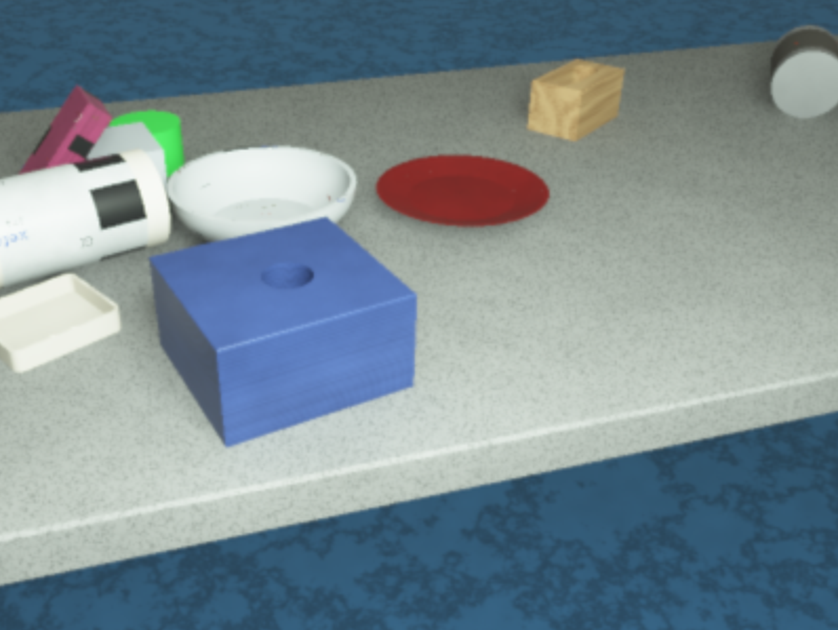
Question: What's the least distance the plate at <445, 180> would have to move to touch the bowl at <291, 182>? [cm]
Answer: 3

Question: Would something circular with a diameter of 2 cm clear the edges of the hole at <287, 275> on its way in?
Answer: yes

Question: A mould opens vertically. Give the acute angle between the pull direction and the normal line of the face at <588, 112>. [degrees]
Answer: 89

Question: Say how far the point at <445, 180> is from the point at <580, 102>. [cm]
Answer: 15

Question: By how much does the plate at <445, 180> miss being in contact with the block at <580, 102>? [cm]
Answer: 10

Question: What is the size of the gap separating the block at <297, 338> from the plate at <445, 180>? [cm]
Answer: 11

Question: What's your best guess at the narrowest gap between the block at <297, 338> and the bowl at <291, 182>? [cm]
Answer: 4

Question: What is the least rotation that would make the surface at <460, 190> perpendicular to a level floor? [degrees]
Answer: 90

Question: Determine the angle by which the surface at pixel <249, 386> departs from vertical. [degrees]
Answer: 0

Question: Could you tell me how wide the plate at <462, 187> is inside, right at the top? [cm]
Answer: 12

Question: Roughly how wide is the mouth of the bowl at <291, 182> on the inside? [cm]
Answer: 12

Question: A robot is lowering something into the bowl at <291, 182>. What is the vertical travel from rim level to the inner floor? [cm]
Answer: 3

